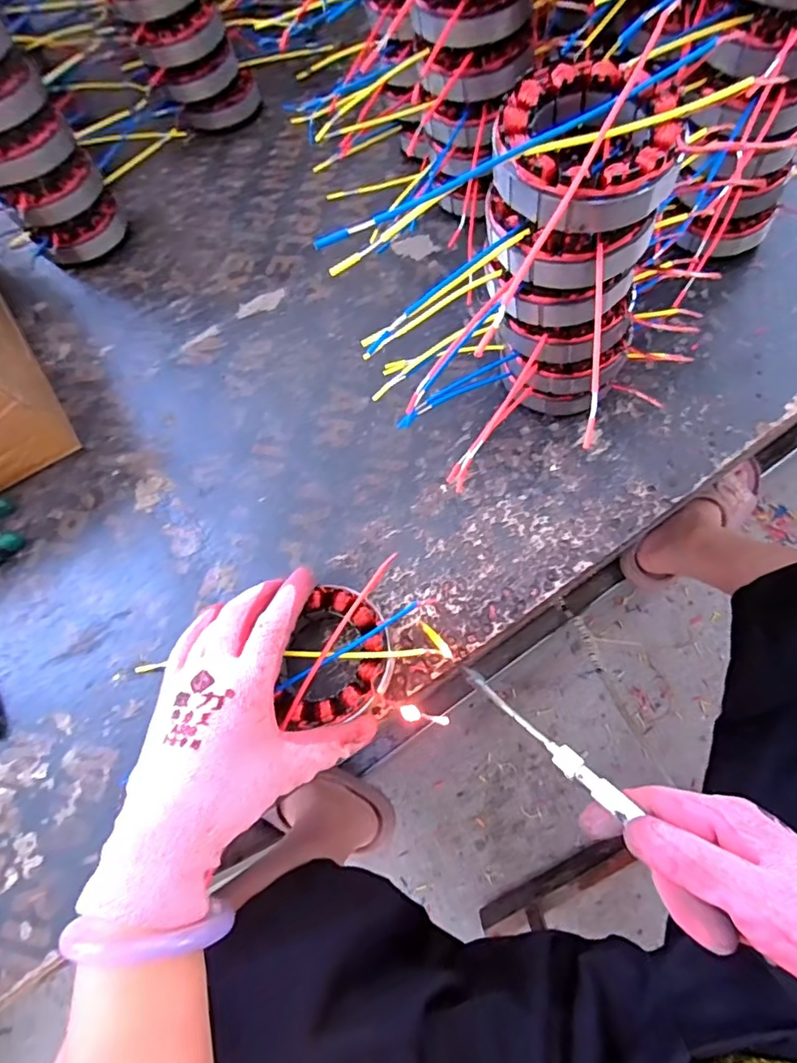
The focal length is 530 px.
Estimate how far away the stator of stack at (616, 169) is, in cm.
24.8
